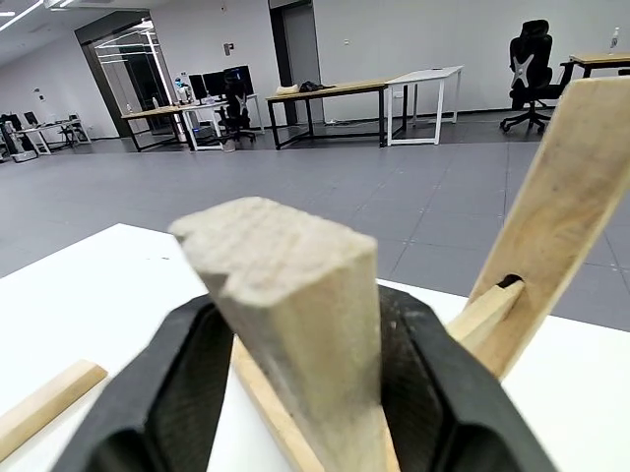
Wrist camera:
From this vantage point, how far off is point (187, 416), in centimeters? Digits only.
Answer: 6.3
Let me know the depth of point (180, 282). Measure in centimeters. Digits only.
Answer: 47.3
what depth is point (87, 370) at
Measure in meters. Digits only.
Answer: 0.322
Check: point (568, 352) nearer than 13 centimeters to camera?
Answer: No
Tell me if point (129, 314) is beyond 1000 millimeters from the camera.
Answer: No
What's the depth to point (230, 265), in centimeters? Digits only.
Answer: 6.1
